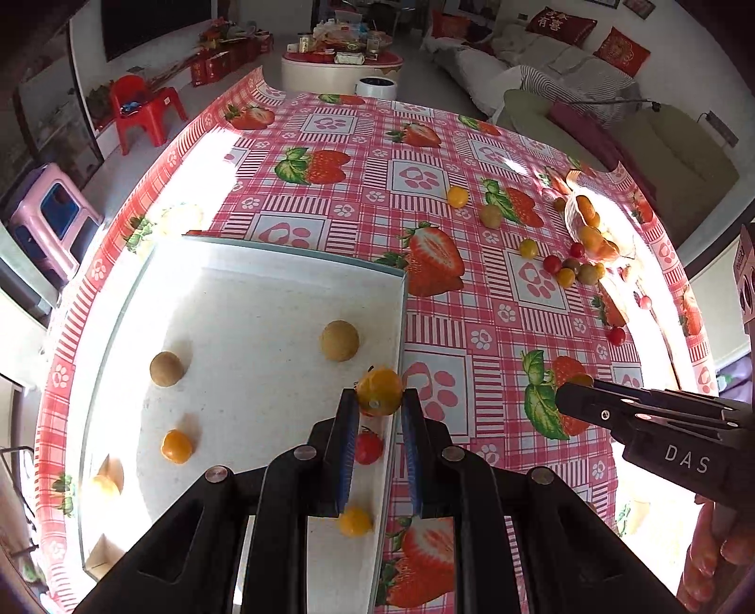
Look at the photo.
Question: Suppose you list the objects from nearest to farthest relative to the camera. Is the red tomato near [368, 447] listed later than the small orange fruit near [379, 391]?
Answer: yes

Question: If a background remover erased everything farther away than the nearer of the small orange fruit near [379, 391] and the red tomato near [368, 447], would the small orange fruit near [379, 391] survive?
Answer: yes

